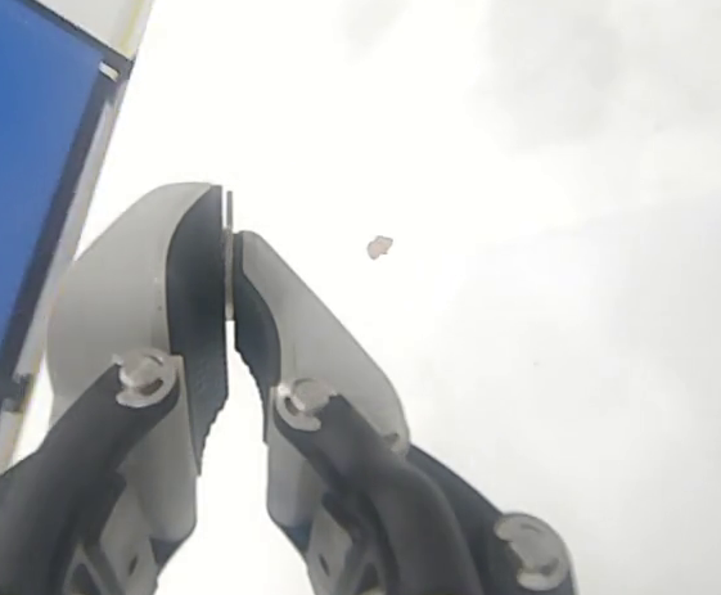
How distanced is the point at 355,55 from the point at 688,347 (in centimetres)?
23.3

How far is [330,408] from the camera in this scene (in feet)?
0.30

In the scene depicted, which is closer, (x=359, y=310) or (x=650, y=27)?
(x=650, y=27)

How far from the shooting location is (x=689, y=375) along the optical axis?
181 mm

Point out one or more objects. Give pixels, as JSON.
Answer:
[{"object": "key", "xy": [229, 198]}]

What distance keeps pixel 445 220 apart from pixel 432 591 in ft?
0.64

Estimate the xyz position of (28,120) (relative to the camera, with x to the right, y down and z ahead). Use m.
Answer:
(-1.243, -0.665, 2.100)

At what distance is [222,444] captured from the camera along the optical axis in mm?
290

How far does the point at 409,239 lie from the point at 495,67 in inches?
3.26

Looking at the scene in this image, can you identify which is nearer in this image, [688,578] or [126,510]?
[126,510]

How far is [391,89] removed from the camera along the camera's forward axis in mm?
309

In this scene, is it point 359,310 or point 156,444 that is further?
point 359,310

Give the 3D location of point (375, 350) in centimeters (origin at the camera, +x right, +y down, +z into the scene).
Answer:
(0.6, 2.1, 25.4)

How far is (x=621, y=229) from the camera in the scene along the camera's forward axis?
20.8 centimetres

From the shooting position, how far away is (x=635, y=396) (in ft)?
0.62

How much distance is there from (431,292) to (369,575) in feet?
0.57

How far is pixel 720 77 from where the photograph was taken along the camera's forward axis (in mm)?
205

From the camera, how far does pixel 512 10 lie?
0.895ft
